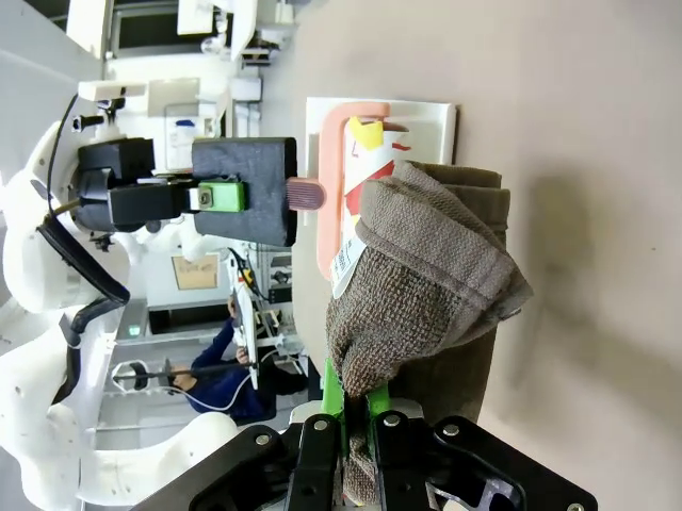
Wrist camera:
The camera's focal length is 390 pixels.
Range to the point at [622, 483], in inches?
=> 5.6
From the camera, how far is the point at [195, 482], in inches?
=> 3.1
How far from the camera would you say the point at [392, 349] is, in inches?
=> 4.4
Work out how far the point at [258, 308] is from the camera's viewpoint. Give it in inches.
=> 86.7
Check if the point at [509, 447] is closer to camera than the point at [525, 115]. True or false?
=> true
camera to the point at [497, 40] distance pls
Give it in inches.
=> 8.2
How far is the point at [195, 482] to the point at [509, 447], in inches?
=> 3.1
